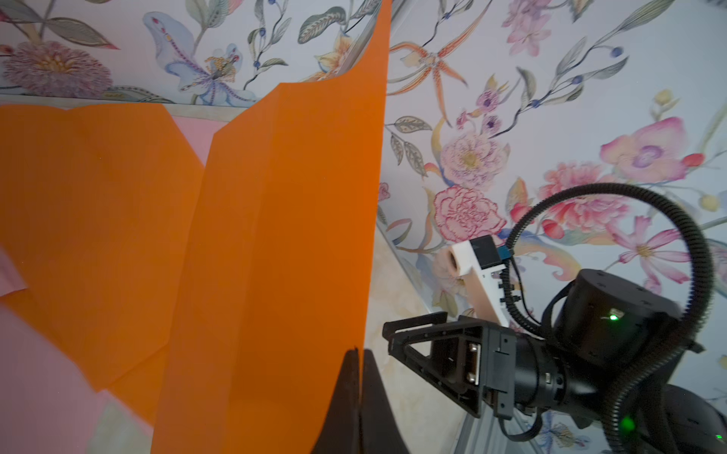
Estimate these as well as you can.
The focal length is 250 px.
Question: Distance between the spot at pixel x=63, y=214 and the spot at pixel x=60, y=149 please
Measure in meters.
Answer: 0.08 m.

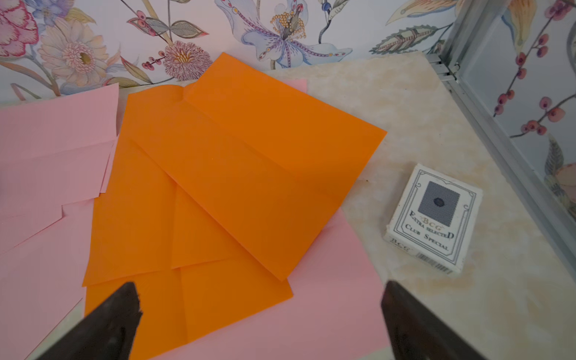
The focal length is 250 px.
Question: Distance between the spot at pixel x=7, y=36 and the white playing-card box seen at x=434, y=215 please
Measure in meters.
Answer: 0.66 m.

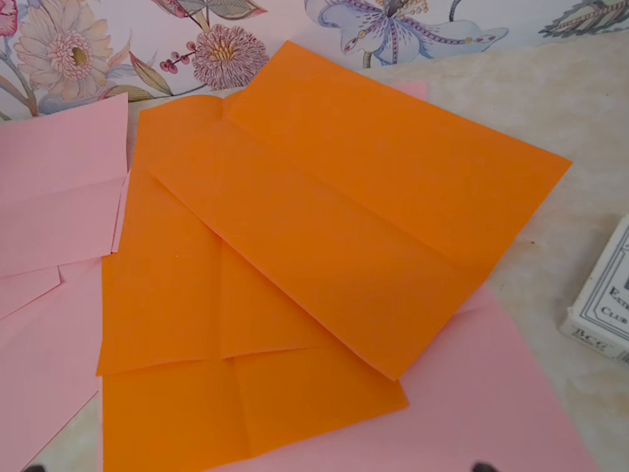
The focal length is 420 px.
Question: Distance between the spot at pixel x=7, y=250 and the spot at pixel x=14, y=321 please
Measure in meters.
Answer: 0.09 m.

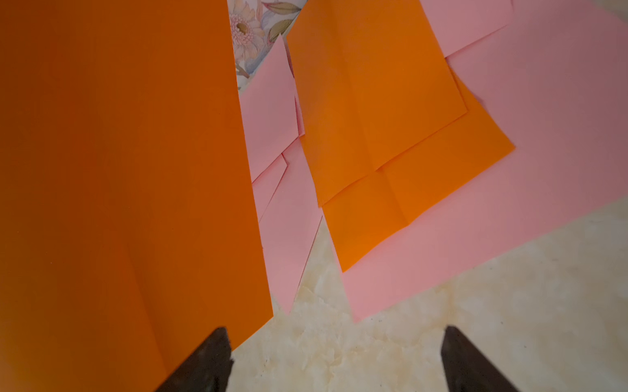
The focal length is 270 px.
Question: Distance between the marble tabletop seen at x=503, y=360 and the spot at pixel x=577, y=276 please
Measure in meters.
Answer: 0.07 m.

